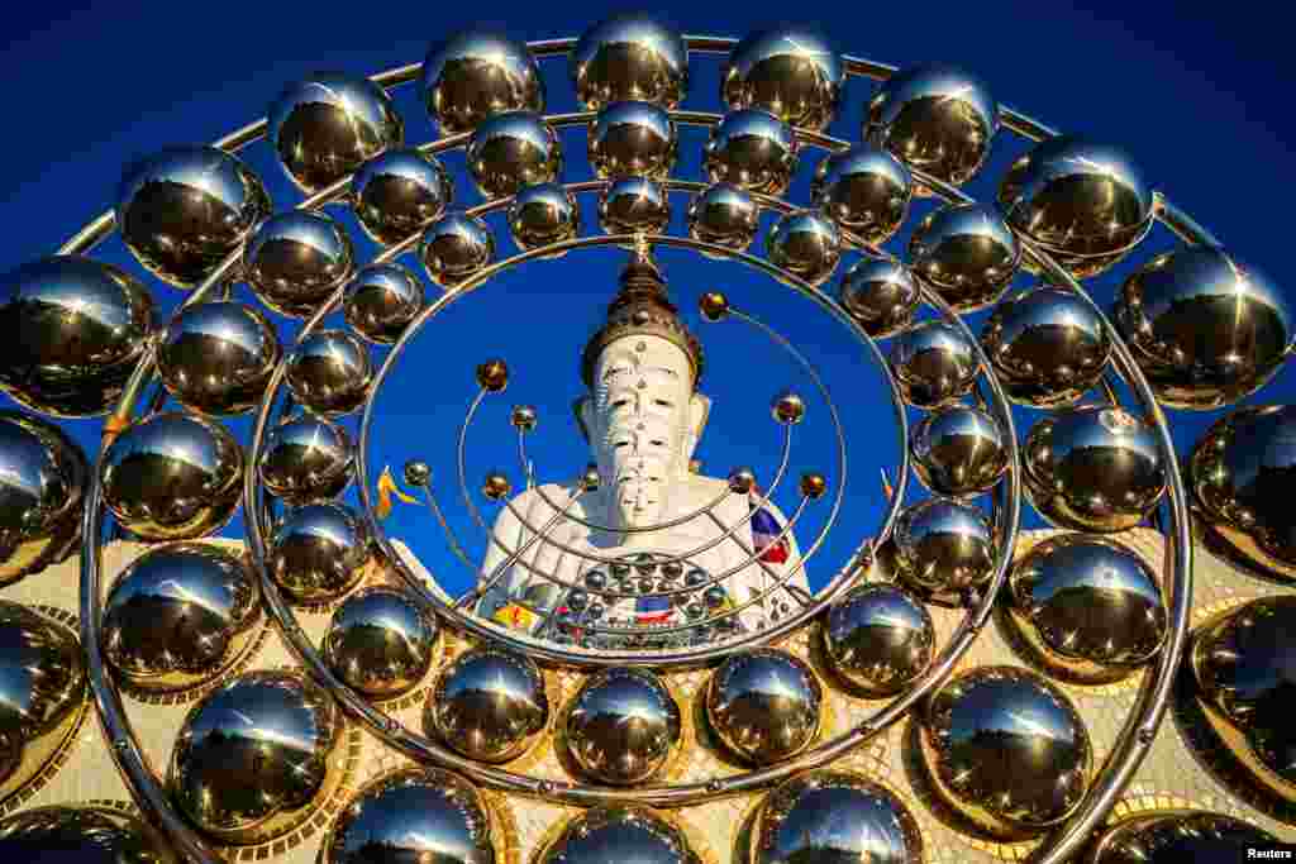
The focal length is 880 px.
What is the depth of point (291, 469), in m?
1.56
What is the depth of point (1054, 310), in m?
1.54
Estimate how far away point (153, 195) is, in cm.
158.9
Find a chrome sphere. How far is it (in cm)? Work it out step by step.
Location: (256, 757)
Edges: (193, 821), (320, 688)
Apparent size = sqrt((320 - 193)^2 + (821 - 688)^2) = 184 px
Real size: about 26.0 cm
Distance from the camera = focal length * real size / apparent size = 880 * 26.0 / 184 = 124.3 cm
